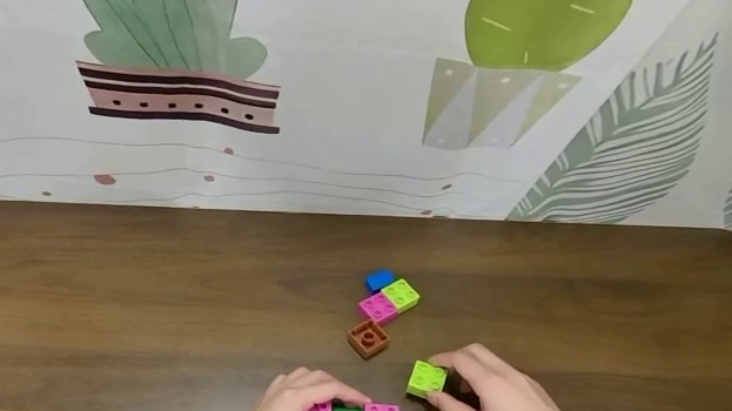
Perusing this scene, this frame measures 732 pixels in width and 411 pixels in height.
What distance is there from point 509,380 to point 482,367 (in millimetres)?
26

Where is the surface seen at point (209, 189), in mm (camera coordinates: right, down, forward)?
(-193, -22, 670)

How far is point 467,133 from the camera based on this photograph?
583 mm

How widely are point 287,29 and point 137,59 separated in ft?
0.467

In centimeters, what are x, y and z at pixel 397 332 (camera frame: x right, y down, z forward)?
(3.4, 15.7, 60.9)

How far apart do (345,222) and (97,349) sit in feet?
1.117

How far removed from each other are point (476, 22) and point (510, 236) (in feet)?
1.145

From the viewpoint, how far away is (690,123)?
58.7 cm

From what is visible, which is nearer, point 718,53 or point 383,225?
point 718,53

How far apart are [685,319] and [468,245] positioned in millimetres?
249

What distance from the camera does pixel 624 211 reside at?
0.715 meters

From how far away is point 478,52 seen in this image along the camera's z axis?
0.489m

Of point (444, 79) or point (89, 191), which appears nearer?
point (444, 79)

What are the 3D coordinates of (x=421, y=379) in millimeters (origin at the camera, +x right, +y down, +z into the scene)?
(53, 187, 529)

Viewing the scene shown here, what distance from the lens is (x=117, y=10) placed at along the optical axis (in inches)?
17.56

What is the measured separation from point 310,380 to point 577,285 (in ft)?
1.142

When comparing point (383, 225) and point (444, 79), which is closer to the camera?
point (444, 79)

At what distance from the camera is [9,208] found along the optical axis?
26.56 inches

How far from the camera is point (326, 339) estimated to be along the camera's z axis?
1.936 feet

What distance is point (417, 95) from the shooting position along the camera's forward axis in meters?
0.534

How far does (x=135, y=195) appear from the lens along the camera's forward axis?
683mm
